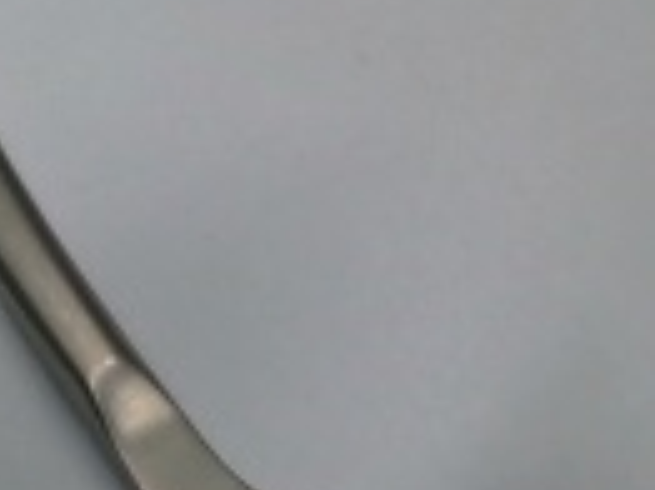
[request] How far does the camera sit from pixel (42, 317)?
[reply] 6.0 inches
[request] Can you tell how far pixel (502, 372) is from the camera?
[reply] 6.5 inches
[request] Length of the straight line joining pixel (502, 372) and pixel (387, 152)?
[reply] 1.8 inches
[request] Compute the depth of pixel (87, 267) in camera coordinates.
[reply] 6.4 inches
[request] I'm wondering how far pixel (242, 137) is from pixel (37, 282).
[reply] 1.9 inches
